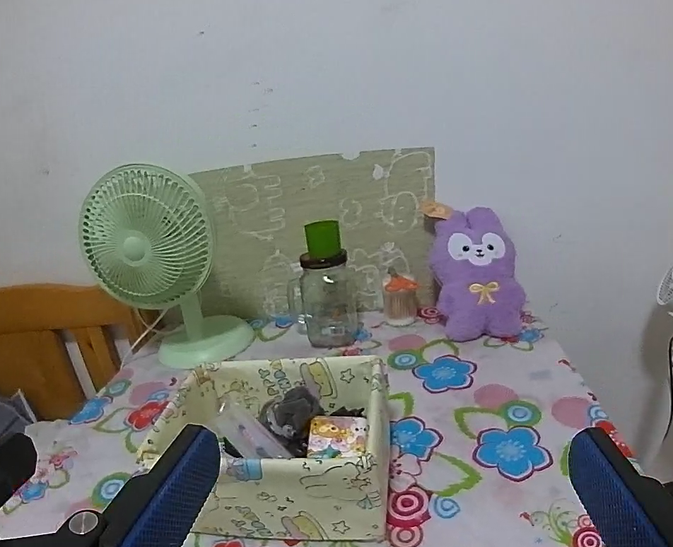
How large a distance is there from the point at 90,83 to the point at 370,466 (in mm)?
858

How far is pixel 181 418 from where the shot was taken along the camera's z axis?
14.97 inches

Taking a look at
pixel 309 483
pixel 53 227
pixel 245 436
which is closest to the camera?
pixel 309 483

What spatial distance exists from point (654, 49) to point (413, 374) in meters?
0.749

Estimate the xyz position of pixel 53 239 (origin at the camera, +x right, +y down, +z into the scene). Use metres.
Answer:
(-0.636, -0.086, 0.824)

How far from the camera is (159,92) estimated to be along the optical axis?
716 millimetres

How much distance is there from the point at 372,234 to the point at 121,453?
0.531 m

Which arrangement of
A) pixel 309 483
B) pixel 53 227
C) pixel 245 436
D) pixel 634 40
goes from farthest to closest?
1. pixel 53 227
2. pixel 634 40
3. pixel 245 436
4. pixel 309 483

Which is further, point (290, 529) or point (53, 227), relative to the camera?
point (53, 227)

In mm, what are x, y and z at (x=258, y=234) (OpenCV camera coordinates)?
(-142, -70, 781)

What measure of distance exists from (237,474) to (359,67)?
63.1 centimetres

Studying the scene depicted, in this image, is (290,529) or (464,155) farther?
(464,155)

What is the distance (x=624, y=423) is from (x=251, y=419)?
0.897 metres

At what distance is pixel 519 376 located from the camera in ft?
1.689

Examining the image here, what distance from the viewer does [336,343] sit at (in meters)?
0.668

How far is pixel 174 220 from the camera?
0.556 metres

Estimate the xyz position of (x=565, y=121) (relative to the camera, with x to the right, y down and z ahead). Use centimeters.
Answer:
(39.0, -27.5, 65.5)

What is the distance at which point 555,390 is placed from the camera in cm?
47.1

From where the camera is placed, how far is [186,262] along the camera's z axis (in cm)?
58.4

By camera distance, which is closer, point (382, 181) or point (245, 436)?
point (245, 436)

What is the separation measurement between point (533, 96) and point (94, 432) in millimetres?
857

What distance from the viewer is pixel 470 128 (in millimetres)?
684

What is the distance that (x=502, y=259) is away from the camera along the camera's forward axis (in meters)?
0.638
